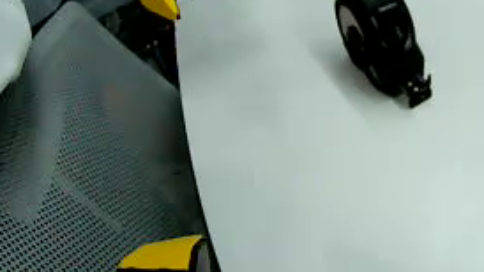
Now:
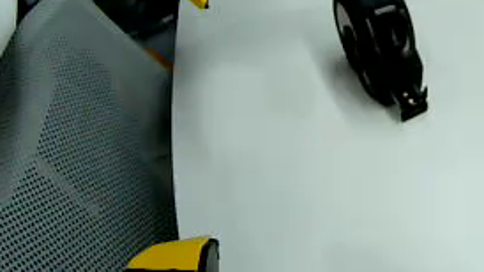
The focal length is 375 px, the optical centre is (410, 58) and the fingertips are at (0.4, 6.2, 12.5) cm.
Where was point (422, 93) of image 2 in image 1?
[426, 81]
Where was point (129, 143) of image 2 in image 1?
[145, 158]
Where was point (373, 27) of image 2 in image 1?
[378, 24]
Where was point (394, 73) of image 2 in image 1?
[399, 65]
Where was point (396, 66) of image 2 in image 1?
[400, 59]
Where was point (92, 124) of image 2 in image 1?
[107, 139]
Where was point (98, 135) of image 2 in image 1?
[113, 149]
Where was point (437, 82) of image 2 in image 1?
[436, 72]
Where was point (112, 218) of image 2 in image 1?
[135, 230]
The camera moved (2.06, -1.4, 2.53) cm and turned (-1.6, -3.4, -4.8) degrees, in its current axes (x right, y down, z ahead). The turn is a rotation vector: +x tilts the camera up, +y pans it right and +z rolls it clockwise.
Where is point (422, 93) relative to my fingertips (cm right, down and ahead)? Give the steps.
Match in image 1: (426, 81)
Lens distortion: small
Without the rotation = (426, 81) rotated by (1.6, 3.4, 4.8) degrees = (447, 73)
Disparity in x = 447 − 422 = 25 px
Pixels from centre = 447 − 410 = 37 px
Depth = (focal length × move right − pixels from centre × move ahead) / disparity = (375 × 2.06 − 37 × 2.53) / 25 = (772.5 − 93.61) / 25 = 678.89 / 25 = 27.2 cm
Right of the camera = (x − centre x) × depth / focal length = (422 − 410) × 27.2 / 375 = 0.9 cm
Down from the camera = (y − centre y) × depth / focal length = (93 − 58) × 27.2 / 375 = 2.5 cm
From the fingertips = (right, down, depth) − fingertips = (0.9, 2.5, 27.2) − (0.4, 6.2, 12.5) = (0.5, -3.7, 14.7) cm
If I closed now, would that point be between the fingertips? no
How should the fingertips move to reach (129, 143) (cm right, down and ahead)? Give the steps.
Match in image 1: (145, 158)
Lens distortion: too large to triangulate
Estimated depth ≈ 24.5 cm
Right of the camera ≈ -23.5 cm
Down from the camera ≈ 7.2 cm
From the fingertips = (right, down, depth) − fingertips = (-23.5, 7.2, 24.5) − (0.4, 6.2, 12.5) = (-23.9, 1.0, 12.0) cm
If I closed now, would that point be between the fingertips? no
